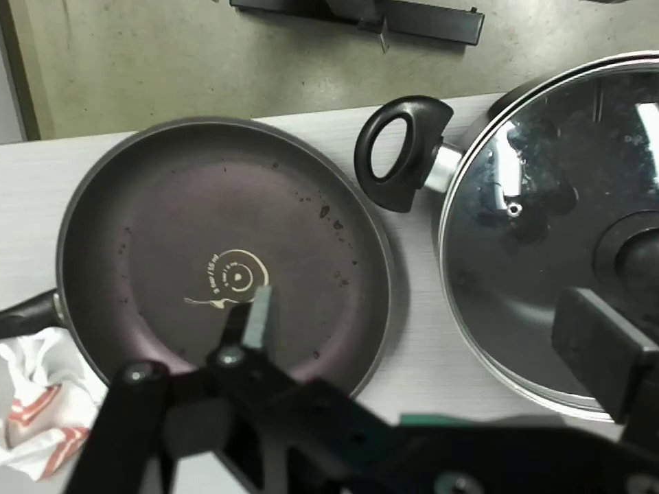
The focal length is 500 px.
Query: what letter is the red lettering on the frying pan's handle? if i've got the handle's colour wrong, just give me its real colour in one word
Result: black
Query: distance from camera to the pan at pixel (224, 253)? No need to be exact.
Result: I'd estimate 503 mm.
Query: Give an estimate of the distance between point (599, 468) and the pan at pixel (224, 253). No need to be exact.
Result: I'd say 445 mm.
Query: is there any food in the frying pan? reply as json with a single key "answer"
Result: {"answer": "no"}
Query: Given the pot handle at pixel (420, 151) and point (353, 225), return the one closer to the camera.
Result: That would be the pot handle at pixel (420, 151).
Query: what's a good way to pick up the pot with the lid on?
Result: grip the side handles and keep it level
